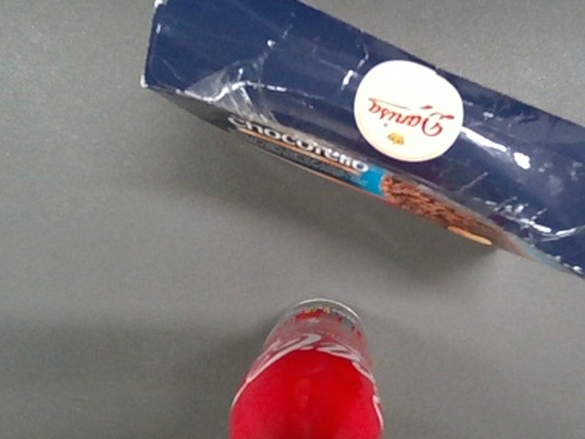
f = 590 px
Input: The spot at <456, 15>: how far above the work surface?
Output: 0.0 cm
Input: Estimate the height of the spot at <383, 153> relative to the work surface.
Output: 11.9 cm
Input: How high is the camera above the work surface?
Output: 30.1 cm
